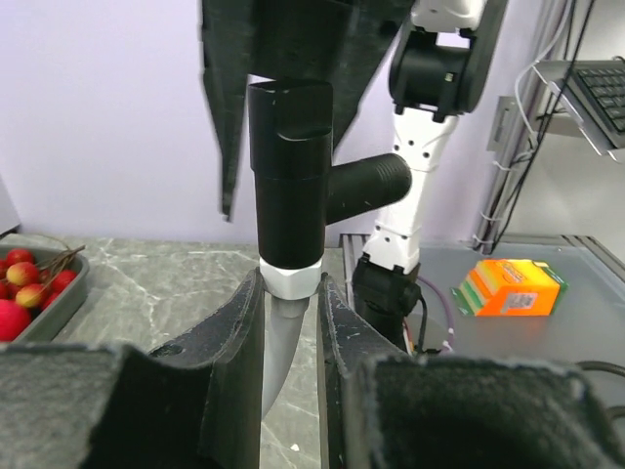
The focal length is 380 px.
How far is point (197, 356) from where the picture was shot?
0.072m

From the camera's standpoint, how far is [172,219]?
0.830 m

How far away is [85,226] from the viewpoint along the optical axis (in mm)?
844

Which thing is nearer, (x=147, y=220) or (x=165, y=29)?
(x=165, y=29)

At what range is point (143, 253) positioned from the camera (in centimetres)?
76.0

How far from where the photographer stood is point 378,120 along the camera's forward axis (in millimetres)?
713

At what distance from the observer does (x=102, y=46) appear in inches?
25.84

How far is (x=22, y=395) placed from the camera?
0.032 m

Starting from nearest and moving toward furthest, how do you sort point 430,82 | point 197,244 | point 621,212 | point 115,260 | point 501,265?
point 430,82
point 501,265
point 115,260
point 197,244
point 621,212

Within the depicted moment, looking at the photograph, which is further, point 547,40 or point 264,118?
point 547,40

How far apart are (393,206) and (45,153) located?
2.330 ft

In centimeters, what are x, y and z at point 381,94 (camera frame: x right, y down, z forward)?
(12.7, -25.8, 68.9)

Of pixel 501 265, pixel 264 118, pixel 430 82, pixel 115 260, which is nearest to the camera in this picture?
pixel 264 118

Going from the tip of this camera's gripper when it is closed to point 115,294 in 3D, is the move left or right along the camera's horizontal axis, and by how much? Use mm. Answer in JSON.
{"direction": "left", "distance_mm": 330}

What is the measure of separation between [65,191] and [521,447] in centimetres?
94.6

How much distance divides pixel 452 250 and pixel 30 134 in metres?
0.880

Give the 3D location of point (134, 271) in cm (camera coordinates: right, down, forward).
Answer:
(-33.0, 6.4, 71.0)

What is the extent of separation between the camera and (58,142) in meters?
0.747

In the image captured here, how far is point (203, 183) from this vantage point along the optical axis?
784 millimetres

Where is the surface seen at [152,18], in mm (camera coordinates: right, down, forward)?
(-265, -366, 633)

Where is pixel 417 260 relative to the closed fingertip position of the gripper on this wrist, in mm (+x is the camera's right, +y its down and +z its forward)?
(145, 13, 352)

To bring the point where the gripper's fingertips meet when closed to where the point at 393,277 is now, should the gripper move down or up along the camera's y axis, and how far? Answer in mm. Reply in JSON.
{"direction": "down", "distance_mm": 33}

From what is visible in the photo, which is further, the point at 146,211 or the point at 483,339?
the point at 146,211

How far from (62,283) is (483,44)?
652 millimetres

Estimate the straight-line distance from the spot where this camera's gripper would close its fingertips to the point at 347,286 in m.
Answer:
0.556

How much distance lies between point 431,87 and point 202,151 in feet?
1.611

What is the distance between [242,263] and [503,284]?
460mm
